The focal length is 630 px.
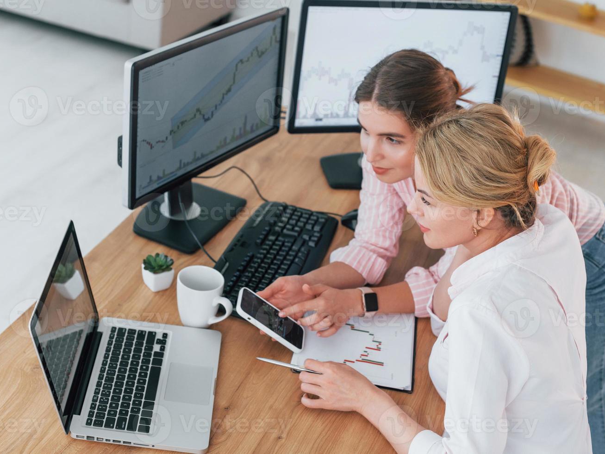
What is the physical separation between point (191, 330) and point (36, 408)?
293 mm

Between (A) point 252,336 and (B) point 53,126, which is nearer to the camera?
(A) point 252,336

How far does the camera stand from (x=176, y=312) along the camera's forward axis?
4.05 feet

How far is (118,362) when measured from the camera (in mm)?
1088

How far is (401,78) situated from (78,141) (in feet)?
6.91

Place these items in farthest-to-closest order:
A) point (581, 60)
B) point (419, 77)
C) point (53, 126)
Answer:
point (581, 60) → point (53, 126) → point (419, 77)

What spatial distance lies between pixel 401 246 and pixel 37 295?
4.50 feet

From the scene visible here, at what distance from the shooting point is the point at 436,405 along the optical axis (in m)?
1.13

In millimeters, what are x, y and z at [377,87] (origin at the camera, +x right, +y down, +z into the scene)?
(158, -292, 1322)

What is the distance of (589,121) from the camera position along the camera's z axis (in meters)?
3.73

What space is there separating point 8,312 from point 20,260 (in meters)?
0.27

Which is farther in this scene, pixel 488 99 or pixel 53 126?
pixel 53 126

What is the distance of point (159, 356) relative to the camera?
1.12 meters

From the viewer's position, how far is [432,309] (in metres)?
1.27

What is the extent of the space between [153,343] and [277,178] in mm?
663

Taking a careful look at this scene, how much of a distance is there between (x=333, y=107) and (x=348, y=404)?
0.85m

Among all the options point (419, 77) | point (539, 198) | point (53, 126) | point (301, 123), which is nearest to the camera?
point (539, 198)

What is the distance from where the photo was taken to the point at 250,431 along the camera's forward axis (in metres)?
1.04

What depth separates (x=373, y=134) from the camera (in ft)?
4.36

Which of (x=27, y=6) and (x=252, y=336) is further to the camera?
(x=27, y=6)

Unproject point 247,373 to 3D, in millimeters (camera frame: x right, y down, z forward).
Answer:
(-99, 264, 1136)

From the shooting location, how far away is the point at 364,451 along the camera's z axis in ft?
3.40

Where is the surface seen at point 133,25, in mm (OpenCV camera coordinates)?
(-934, -1112, 3479)
